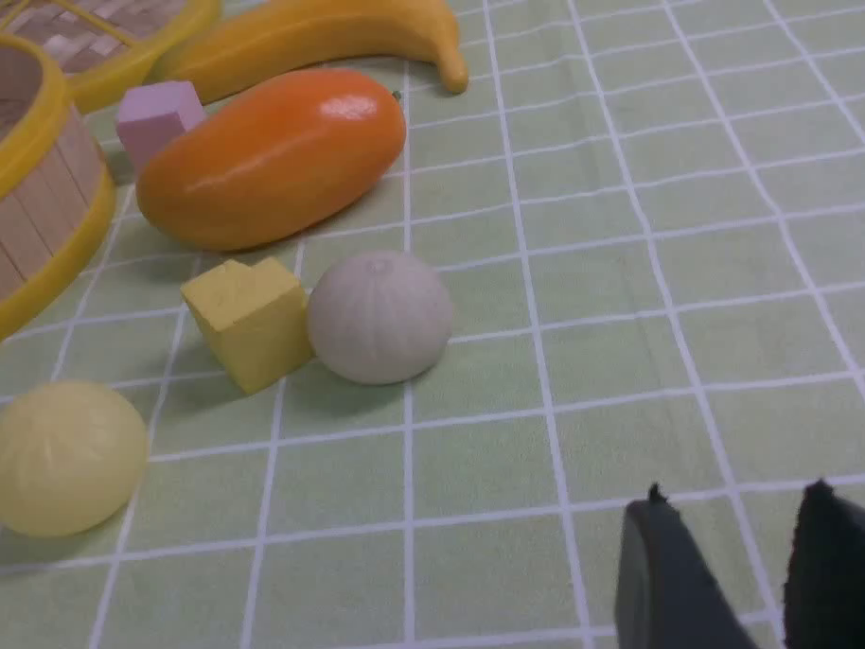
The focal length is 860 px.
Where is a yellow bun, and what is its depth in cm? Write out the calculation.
Pixel: (62, 455)
Edges: (62, 381), (62, 534)
Size in pixels = 534 - 381 = 153 px
Real size ≈ 5.1 cm
Distance = focal length * real size / size in pixels = 860 * 5.1 / 153 = 28.7 cm
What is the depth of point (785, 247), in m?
0.317
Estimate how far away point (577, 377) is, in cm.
29.4
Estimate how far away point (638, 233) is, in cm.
34.0
